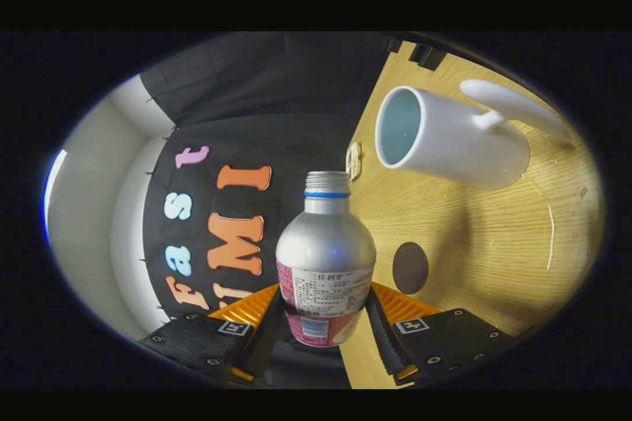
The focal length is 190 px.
Question: How wide is the silver bottle, so I know how far to open the claw, in cm? Number only.
Answer: 5.9

Question: In terms of distance to the camera, which is greater: the round dark coaster or the white mug?
Answer: round dark coaster

Question: If I'm looking through this camera, how far away is the silver bottle, in cm? Number only.
Answer: 9.8

Question: what is distance between the white mug at (453, 143) and the silver bottle at (325, 257)
Use cm. Number only.
Answer: 10.3

